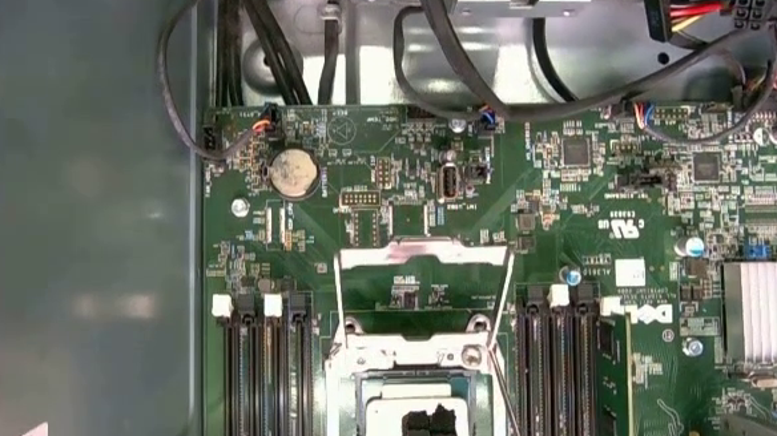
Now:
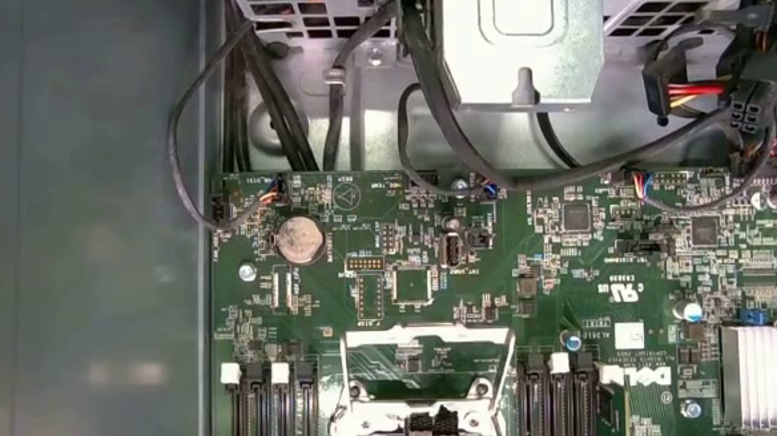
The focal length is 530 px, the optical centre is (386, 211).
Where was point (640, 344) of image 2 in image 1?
[641, 282]
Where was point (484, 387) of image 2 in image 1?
[483, 324]
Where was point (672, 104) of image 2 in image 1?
[674, 28]
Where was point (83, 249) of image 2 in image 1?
[66, 140]
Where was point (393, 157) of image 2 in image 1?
[389, 94]
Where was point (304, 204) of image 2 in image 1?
[298, 138]
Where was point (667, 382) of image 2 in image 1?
[668, 320]
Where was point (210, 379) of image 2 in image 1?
[202, 317]
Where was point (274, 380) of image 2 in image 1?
[267, 313]
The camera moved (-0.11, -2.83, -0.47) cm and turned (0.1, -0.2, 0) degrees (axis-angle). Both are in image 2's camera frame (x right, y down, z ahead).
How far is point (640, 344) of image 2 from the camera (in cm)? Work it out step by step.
In image 1: (641, 282)
Lens distortion: small
With the camera's turn undone = (641, 282) rotated by (-0.1, 0.2, 0) degrees = (643, 283)
Shift in y = 283 - 344 = -61 px
Pixels from centre = 283 - 211 = 72 px
Depth = (focal length · move down - pixels from centre · move ahead) / shift = (530 · (-2.83) - 72 · (-0.47)) / (-61) = (-1499.9 - (-33.84)) / (-61) = -1466.06 / (-61) = 24.0 cm
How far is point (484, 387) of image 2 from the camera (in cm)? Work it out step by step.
In image 1: (483, 324)
Lens distortion: small
With the camera's turn undone = (483, 324) rotated by (-0.1, 0.2, 0) degrees = (485, 325)
Shift in y = 325 - 387 = -62 px
Pixels from centre = 325 - 211 = 114 px
Depth = (focal length · move down - pixels from centre · move ahead) / shift = (530 · (-2.83) - 114 · (-0.47)) / (-62) = (-1499.9 - (-53.58)) / (-62) = -1446.32 / (-62) = 23.3 cm
